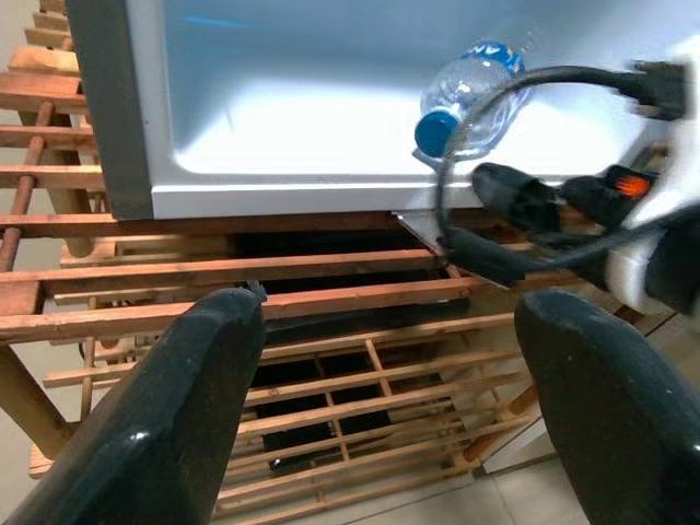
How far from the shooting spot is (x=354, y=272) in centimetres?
28.2

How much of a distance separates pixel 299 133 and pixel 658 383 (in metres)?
0.273

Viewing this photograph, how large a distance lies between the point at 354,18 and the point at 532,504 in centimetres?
88.2

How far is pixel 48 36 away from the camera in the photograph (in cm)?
35.2

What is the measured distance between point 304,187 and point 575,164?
8.59 inches

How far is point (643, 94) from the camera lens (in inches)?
7.61

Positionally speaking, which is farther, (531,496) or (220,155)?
(531,496)

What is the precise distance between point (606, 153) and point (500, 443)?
591 millimetres

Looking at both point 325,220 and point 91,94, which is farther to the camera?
point 325,220

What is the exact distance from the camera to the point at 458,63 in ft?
1.056

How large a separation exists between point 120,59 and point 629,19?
1.198 ft

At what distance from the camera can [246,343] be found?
87 millimetres

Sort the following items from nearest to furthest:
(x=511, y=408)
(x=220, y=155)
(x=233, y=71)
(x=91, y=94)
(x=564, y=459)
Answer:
1. (x=564, y=459)
2. (x=91, y=94)
3. (x=220, y=155)
4. (x=233, y=71)
5. (x=511, y=408)

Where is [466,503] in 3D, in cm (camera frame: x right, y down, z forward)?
(21.0, 45.2, 82.9)

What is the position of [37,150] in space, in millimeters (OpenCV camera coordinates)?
(-198, -70, 278)

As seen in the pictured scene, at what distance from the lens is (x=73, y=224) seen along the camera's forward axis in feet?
0.805

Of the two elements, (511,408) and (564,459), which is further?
(511,408)

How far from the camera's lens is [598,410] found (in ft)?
0.231

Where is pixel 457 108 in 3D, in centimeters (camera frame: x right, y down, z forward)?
(7.2, -10.6, 30.7)

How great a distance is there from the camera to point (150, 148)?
0.709 ft

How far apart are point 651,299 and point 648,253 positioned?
0.079 feet

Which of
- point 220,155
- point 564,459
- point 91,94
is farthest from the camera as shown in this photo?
point 220,155

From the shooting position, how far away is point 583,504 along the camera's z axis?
0.078 meters
